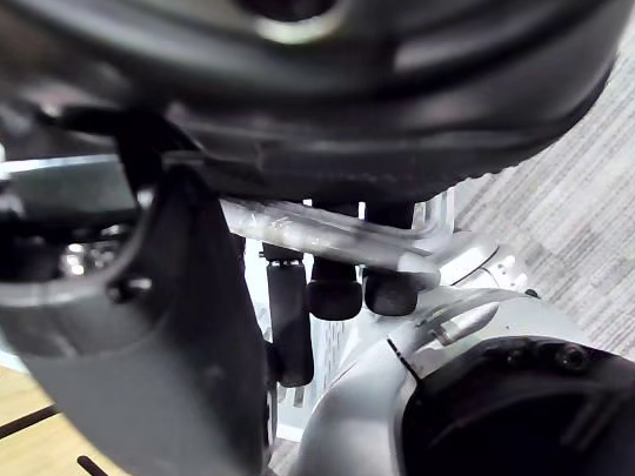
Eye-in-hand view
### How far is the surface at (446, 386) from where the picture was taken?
9.7 cm.

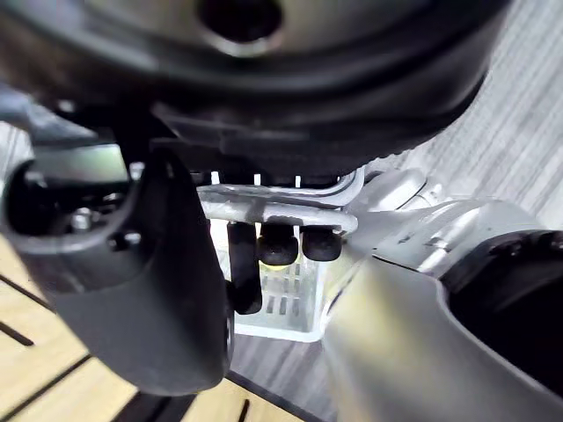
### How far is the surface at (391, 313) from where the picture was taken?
14.6 cm.

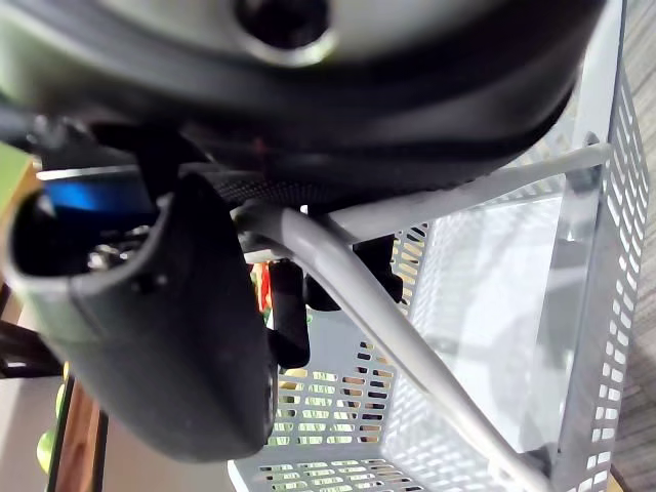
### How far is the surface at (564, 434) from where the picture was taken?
13.2 cm.

